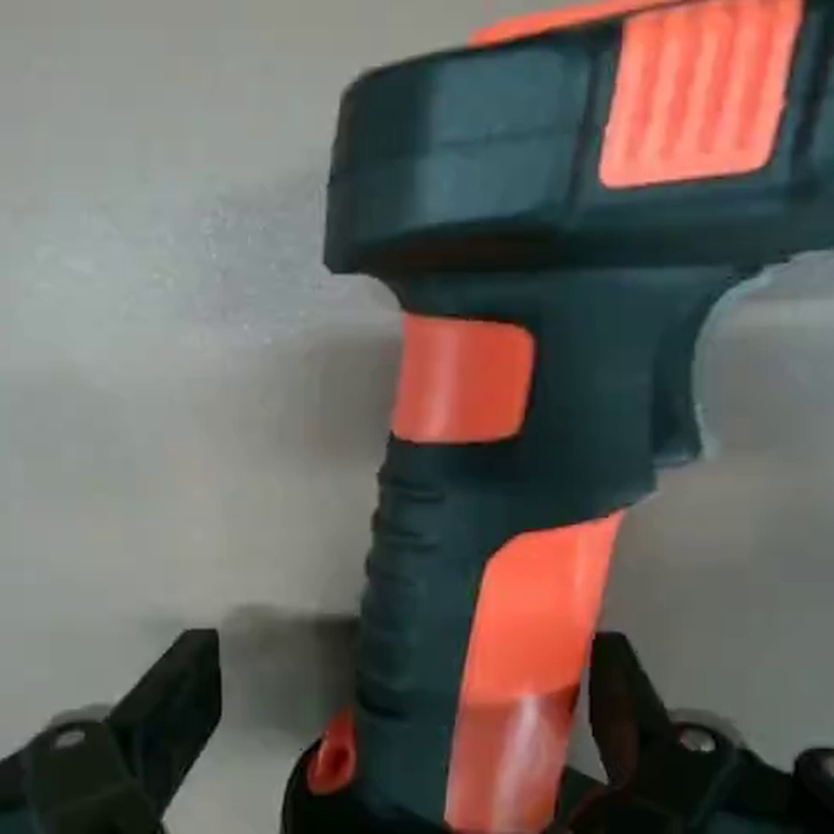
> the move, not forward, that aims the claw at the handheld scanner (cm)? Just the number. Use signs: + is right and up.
(2.4, 9.0)
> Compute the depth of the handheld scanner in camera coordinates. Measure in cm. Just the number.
8.7
